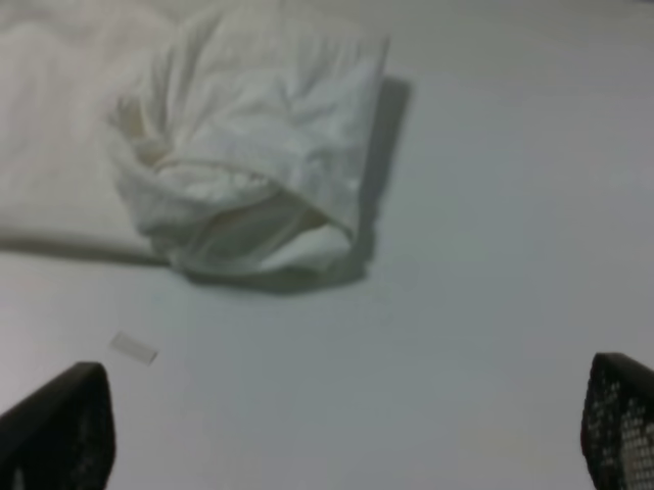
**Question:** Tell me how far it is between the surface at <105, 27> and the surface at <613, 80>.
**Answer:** about 420 millimetres

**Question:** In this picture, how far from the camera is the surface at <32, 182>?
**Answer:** about 413 millimetres

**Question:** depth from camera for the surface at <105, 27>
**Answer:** about 488 millimetres

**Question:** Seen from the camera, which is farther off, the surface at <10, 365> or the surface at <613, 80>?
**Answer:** the surface at <613, 80>

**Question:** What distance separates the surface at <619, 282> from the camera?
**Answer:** about 448 millimetres

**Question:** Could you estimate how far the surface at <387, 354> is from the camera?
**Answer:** about 407 millimetres

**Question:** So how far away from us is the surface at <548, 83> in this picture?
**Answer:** about 528 millimetres

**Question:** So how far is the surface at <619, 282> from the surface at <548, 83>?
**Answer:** about 183 millimetres

